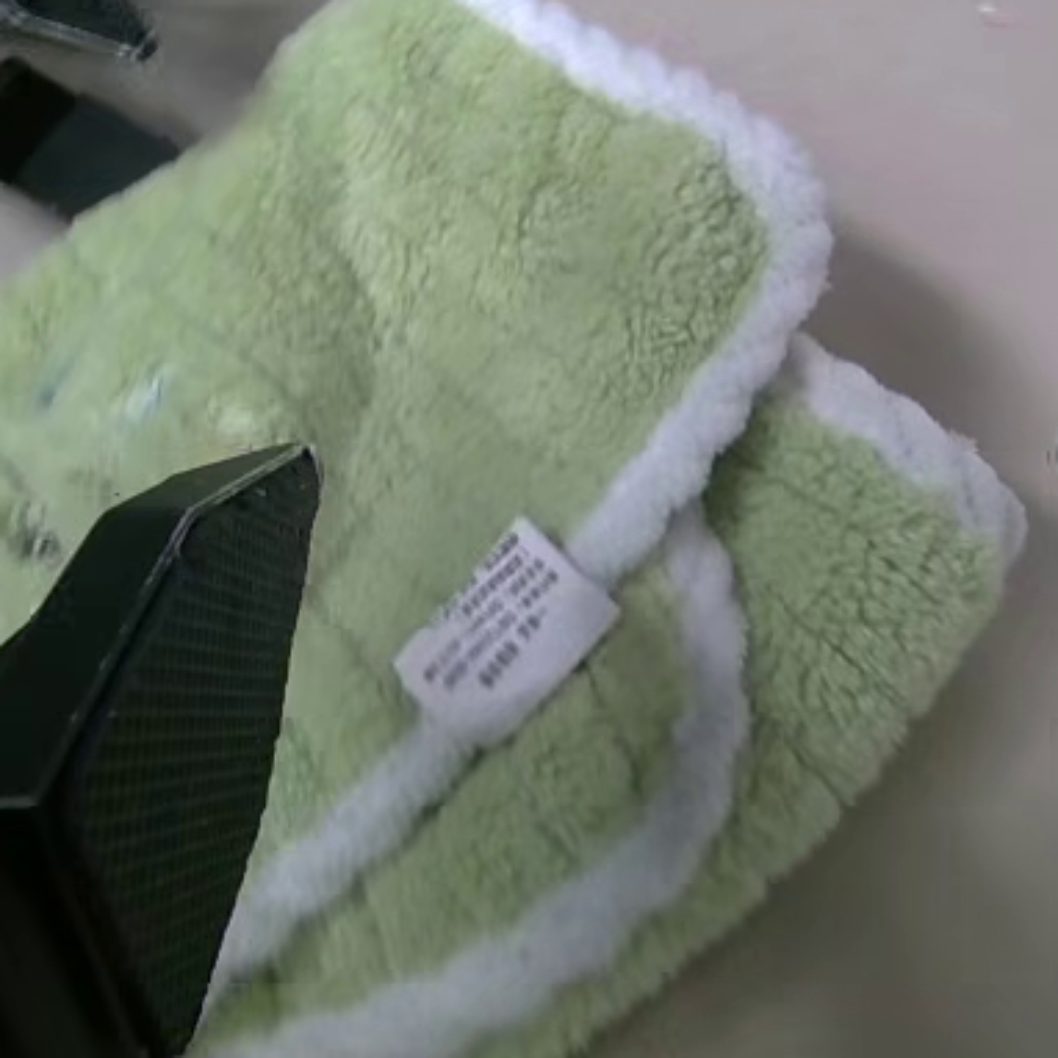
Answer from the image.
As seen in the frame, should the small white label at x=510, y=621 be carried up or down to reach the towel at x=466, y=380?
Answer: up
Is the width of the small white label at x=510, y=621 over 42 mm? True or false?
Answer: false
